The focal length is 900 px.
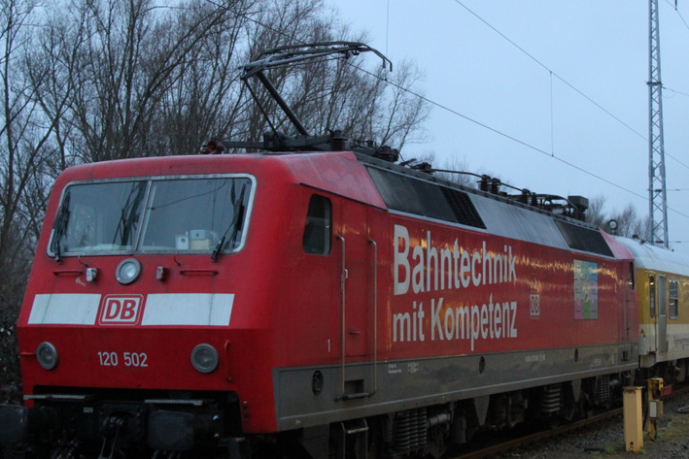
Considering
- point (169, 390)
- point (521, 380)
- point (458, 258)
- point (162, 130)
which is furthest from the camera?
point (162, 130)

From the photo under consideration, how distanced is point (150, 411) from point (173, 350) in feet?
1.68

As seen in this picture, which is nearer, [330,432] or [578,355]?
[330,432]

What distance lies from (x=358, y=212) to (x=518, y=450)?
21.0 feet

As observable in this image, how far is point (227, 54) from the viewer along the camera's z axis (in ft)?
71.0

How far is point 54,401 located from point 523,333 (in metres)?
7.02

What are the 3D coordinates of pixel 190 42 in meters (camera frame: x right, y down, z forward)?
(-3.52, -4.30, 20.82)

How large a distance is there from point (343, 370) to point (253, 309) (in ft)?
4.94

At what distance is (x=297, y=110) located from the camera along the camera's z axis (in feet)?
74.0

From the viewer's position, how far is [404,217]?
962cm

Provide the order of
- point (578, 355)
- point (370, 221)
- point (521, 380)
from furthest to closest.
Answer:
point (578, 355), point (521, 380), point (370, 221)

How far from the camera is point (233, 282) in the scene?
286 inches

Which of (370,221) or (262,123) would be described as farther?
(262,123)

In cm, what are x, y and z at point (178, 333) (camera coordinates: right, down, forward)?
(-133, 83, 723)

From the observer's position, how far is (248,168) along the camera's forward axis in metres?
7.68

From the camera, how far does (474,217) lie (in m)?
11.4

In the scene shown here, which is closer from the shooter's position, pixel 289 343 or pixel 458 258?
pixel 289 343

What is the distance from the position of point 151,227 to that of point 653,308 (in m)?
15.5

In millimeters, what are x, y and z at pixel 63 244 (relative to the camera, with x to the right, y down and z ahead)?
(-2535, 132, 8192)

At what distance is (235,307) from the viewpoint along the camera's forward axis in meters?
7.16

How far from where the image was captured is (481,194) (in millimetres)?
12009

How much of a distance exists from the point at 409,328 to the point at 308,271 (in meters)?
2.19

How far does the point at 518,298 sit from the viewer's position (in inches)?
493
